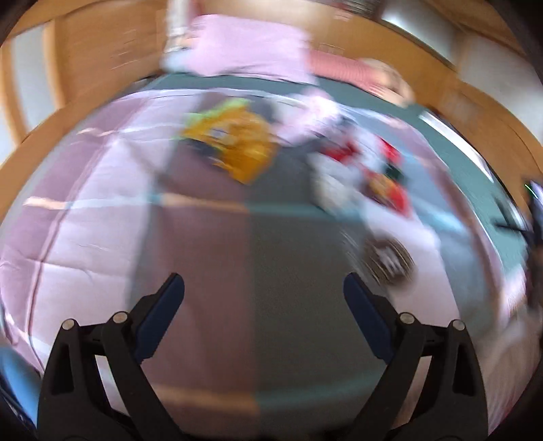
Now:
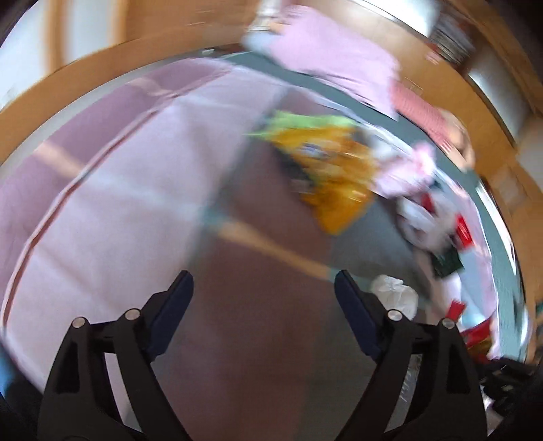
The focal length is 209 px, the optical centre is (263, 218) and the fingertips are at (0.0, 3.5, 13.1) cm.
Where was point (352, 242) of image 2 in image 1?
[266, 183]
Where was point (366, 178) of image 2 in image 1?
[262, 136]
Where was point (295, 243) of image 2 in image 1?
[217, 195]
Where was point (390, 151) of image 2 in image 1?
[289, 109]
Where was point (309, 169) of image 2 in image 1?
[216, 145]
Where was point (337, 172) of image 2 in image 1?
[236, 139]
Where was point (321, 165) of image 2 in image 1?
[223, 139]
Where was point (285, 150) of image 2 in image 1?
[199, 139]
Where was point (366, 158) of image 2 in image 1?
[258, 120]
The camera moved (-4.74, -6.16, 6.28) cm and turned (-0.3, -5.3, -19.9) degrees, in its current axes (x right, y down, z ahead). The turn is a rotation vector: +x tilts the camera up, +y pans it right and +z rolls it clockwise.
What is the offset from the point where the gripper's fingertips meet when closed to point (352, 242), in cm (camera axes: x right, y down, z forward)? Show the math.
Match in image 1: (266, 183)
Lens distortion: too large to triangulate
Depth by eye ≈ 19.6 cm
Right of the camera ≈ 9.0 cm
Down from the camera ≈ 2.4 cm
From the fingertips = (right, down, depth) - fingertips = (9.0, 2.4, 19.6) - (0.0, 3.5, 13.1) = (9.0, -1.1, 6.5) cm
Between the fingers? no
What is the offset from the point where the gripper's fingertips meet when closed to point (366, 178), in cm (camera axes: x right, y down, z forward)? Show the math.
Match in image 1: (262, 136)
Lens distortion: too large to triangulate
Depth by eye ≈ 19.4 cm
Right of the camera ≈ 10.6 cm
Down from the camera ≈ -4.1 cm
From the fingertips = (right, down, depth) - fingertips = (10.6, -4.1, 19.4) - (0.0, 3.5, 13.1) = (10.6, -7.6, 6.3) cm
Between the fingers? no
